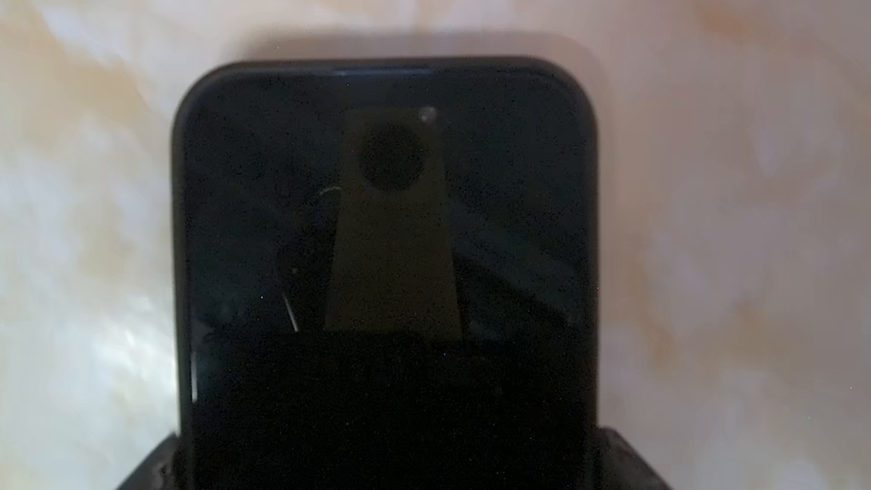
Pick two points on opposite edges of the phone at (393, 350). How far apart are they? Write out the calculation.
Real span ≈ 7.4 cm
Opposite edges: (180, 350), (596, 350)
Span in the image = 596 − 180 = 416 px
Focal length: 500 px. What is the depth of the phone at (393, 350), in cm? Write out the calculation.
Depth = focal length × real span ÷ span in the image = 500 × 7.4 ÷ 416 = 8.9 cm
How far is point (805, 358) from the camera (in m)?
0.10
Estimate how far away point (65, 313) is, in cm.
9.8
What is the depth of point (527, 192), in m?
0.09
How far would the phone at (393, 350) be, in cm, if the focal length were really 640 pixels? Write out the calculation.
Depth = focal length × real span ÷ span in the image = 640 × 7.4 ÷ 416 = 11.4 cm
